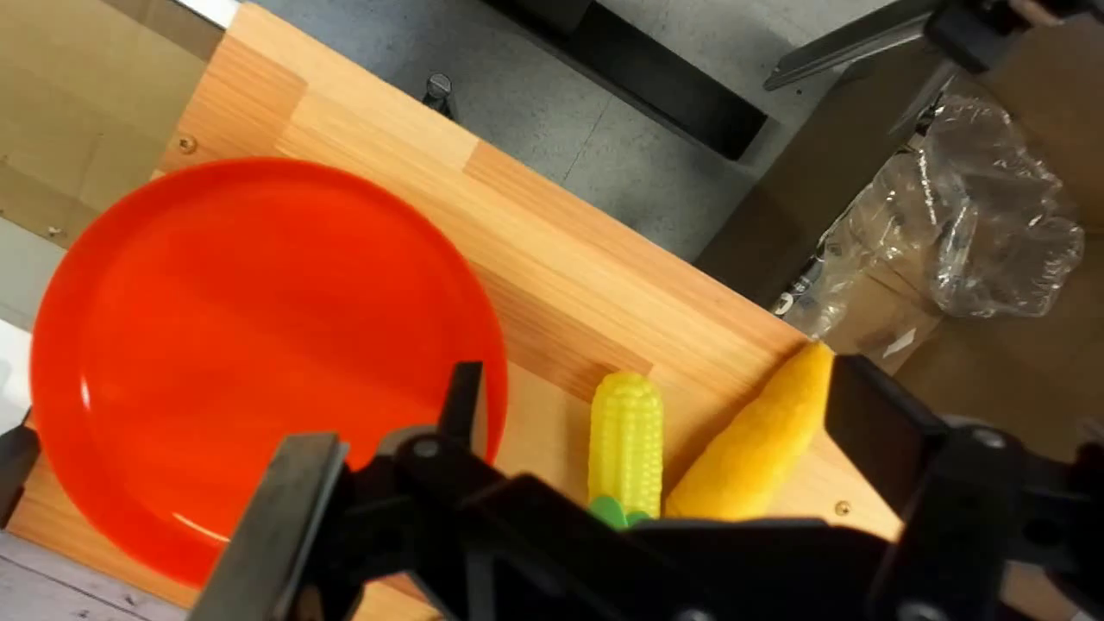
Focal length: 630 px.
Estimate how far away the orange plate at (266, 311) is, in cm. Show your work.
Physical span ≈ 18.0 cm
Opposite edges: (42, 440), (464, 259)
Apparent span = √((464 - 42)² + (440 - 259)²) = 459 px
Depth = focal length × physical span / apparent span = 630 × 18.0 / 459 = 24.7 cm
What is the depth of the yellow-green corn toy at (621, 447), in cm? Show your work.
Physical span ≈ 3.1 cm
Opposite edges: (590, 447), (661, 449)
Apparent span = √((661 - 590)² + (449 - 447)²) = 71 px
Depth = focal length × physical span / apparent span = 630 × 3.1 / 71 = 27.5 cm
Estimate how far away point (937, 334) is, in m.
0.908
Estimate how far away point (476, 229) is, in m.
0.278
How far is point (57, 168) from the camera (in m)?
0.343
